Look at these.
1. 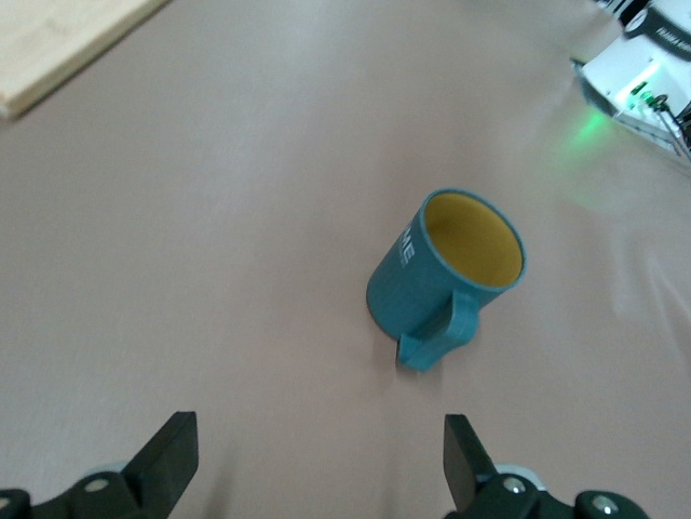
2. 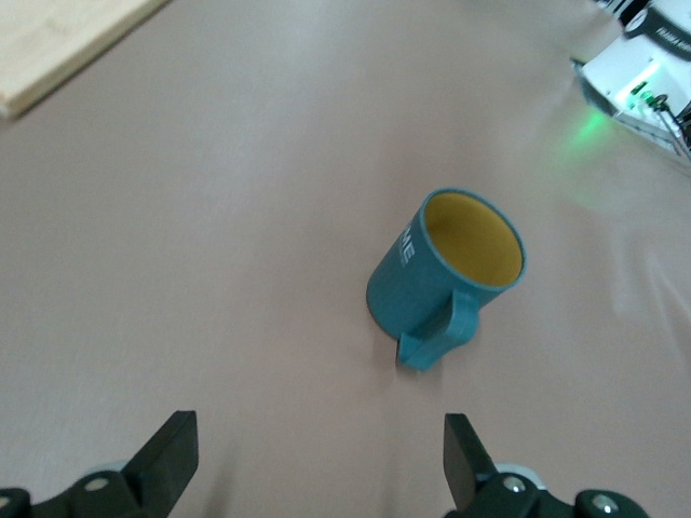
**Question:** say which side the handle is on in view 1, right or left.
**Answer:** right

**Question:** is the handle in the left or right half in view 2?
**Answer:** right

